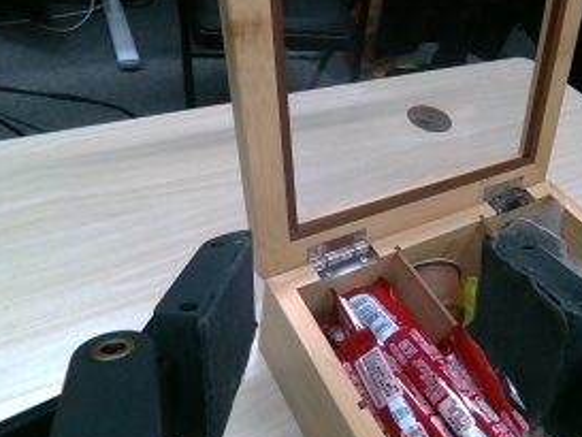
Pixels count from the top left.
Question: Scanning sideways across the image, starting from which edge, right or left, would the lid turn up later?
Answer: left

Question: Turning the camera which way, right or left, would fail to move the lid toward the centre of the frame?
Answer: left

